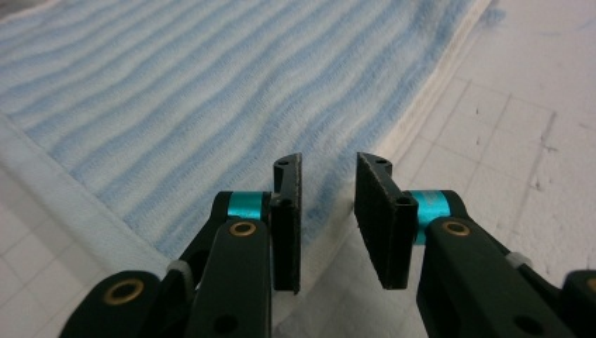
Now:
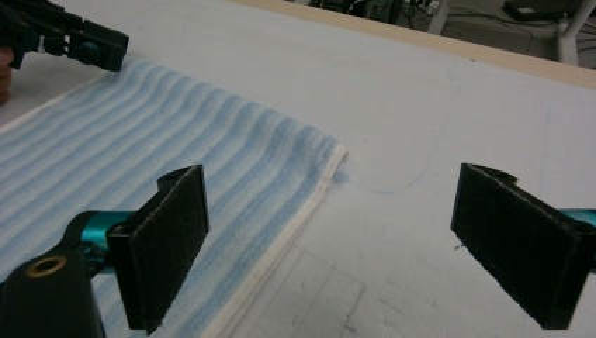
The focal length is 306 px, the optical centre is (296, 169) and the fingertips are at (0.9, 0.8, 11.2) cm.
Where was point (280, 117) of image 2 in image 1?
out of view
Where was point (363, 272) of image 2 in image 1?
[548, 101]
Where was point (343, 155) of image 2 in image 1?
[489, 3]
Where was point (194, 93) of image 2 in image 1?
out of view
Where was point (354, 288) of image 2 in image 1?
[543, 113]
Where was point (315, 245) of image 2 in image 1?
[482, 78]
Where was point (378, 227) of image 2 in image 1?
[554, 63]
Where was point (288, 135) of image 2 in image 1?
out of view
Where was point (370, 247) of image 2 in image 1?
[549, 80]
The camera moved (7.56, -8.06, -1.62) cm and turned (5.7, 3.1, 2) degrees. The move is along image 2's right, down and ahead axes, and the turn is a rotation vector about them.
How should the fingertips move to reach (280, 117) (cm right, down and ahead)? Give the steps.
In image 1: out of view, so can't triangulate
Estimated depth ≈ 24.6 cm
Right of the camera = (x − centre x) × depth / focal length = (280 − 296) × 24.6 / 306 = -1.3 cm
Down from the camera = (y − centre y) × depth / focal length = (117 − 169) × 24.6 / 306 = -4.2 cm
From the fingertips = (right, down, depth) − fingertips = (-1.3, -4.2, 24.6) − (0.9, 0.8, 11.2) = (-2.2, -5.0, 13.4) cm
Is that point where the fingertips would close? no
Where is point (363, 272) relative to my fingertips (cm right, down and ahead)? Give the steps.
In image 1: (548, 101)
Lens distortion: small
Corrected for the turn = (548, 101) rotated by (-5.7, -3.1, -2) degrees = (515, 127)
Parallax in x = 515 − 363 = 152 px
Pixels from centre = 515 − 296 = 219 px
Depth = (focal length × move right − pixels from centre × move ahead) / parallax = (306 × 7.56 − 219 × (-1.62)) / 152 = (2313.36 − (-354.78)) / 152 = 2668.14 / 152 = 17.6 cm
Right of the camera = (x − centre x) × depth / focal length = (363 − 296) × 17.6 / 306 = 3.9 cm
Down from the camera = (y − centre y) × depth / focal length = (272 − 169) × 17.6 / 306 = 5.9 cm
From the fingertips = (right, down, depth) − fingertips = (3.9, 5.9, 17.6) − (0.9, 0.8, 11.2) = (3.0, 5.1, 6.4) cm
Is that point where the fingertips would close? no
